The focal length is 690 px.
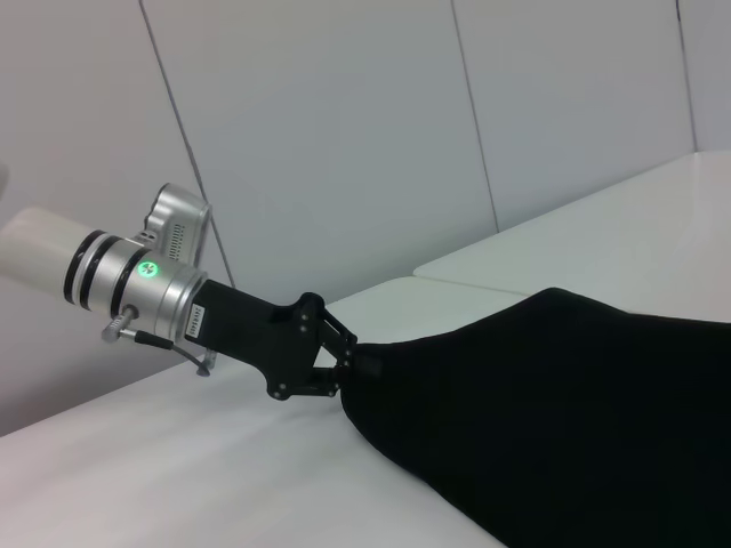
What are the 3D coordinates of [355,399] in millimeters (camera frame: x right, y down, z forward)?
(-13, 96, 537)

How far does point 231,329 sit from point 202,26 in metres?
0.45

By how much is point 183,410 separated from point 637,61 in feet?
2.81

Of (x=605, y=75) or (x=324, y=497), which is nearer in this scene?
(x=324, y=497)

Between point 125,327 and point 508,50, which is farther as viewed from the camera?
point 508,50

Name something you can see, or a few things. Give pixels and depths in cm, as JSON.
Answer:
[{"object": "pale wall", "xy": [343, 137], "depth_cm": 90.1}]

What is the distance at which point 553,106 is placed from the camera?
3.366 feet

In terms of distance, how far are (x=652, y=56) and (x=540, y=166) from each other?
10.23 inches

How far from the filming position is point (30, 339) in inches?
30.68

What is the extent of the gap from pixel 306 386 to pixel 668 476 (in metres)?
0.26

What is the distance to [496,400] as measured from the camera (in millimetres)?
491

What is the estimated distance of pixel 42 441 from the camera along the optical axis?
649 mm

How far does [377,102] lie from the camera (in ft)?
2.99

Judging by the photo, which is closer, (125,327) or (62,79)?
(125,327)

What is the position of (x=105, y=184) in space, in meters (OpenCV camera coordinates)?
(-0.304, -0.104, 0.794)

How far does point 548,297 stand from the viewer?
2.150 ft

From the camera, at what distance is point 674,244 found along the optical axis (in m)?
0.73

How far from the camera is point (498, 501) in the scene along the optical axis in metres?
0.38
